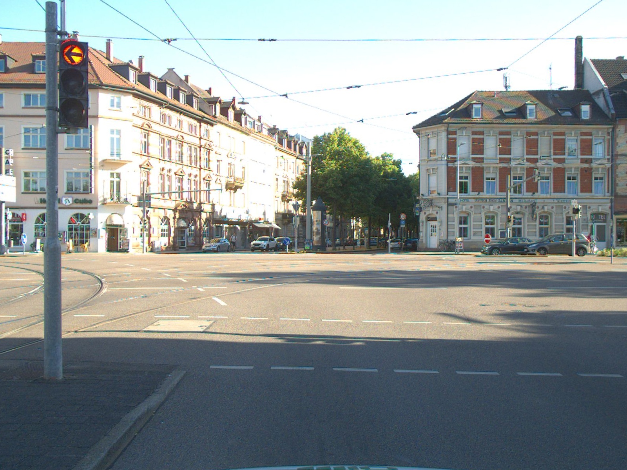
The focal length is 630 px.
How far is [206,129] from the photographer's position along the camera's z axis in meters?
74.7

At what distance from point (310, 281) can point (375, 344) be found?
33.2ft

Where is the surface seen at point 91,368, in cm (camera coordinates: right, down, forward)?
(-236, 135, 675)

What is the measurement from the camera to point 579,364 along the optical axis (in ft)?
24.6

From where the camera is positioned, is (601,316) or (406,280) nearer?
(601,316)

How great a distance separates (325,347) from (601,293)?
10560 millimetres

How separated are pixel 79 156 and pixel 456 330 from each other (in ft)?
175

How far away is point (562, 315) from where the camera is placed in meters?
12.0

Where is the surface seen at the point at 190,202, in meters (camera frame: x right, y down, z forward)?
(-13.80, -3.45, 70.92)

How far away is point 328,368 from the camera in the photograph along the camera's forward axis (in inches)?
283

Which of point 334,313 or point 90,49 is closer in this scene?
point 90,49

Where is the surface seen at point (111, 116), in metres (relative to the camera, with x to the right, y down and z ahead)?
(-18.42, -10.26, 57.57)

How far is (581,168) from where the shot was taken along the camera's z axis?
5809 cm

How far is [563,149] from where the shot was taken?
5810 cm

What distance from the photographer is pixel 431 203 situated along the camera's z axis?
193 ft

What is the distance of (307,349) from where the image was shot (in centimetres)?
810

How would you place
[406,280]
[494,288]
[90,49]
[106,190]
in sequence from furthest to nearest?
[106,190]
[406,280]
[494,288]
[90,49]

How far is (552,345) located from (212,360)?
15.7ft

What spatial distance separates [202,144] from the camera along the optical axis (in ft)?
241

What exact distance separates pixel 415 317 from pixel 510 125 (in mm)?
50007

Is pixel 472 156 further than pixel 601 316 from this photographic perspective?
Yes

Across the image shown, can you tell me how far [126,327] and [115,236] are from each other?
57.9m

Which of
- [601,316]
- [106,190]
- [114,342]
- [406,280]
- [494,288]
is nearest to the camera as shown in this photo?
[114,342]
